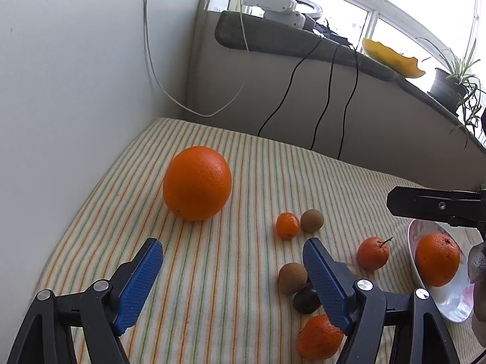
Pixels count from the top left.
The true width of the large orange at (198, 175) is 2.4 inches.
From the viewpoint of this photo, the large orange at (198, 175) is 7.2 inches away.
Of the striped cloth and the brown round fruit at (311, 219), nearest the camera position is the striped cloth.
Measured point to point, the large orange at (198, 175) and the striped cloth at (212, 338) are 5.2 inches apart.
